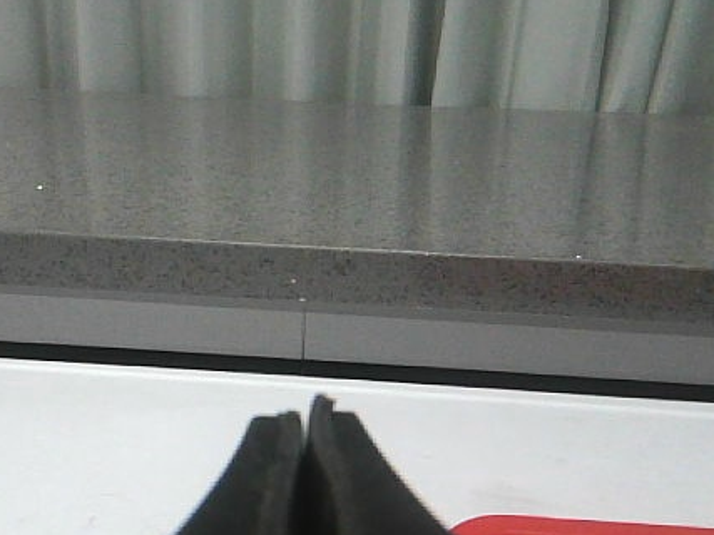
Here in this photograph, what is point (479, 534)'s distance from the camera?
378 mm

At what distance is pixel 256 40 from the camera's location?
45.13 inches

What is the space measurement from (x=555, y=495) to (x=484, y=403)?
0.333 feet

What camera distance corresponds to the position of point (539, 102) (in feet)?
3.726

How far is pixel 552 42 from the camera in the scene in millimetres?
1107

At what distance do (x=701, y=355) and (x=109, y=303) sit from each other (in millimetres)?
402

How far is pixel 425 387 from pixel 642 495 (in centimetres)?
15.7

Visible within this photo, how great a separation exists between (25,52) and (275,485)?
1180mm

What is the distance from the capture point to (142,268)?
550 millimetres

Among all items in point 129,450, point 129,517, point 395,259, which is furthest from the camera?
point 395,259

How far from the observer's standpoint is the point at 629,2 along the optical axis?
109.0 cm

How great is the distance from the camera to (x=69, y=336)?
57.7 centimetres

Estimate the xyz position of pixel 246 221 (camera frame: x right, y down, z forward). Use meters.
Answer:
(-0.080, -0.033, 0.589)

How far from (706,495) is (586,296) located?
5.40 inches

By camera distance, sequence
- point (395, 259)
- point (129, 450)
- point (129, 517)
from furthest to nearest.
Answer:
point (395, 259), point (129, 450), point (129, 517)

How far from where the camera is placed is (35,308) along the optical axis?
0.568m

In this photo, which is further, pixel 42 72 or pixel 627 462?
pixel 42 72

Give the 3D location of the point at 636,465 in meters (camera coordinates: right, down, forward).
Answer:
(0.163, 0.116, 0.495)

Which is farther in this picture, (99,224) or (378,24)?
(378,24)

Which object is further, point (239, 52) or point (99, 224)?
point (239, 52)

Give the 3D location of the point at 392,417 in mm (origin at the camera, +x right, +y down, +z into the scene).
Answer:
(22, 97, 530)

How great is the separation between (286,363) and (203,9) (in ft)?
2.203

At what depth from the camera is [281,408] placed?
1.735 feet
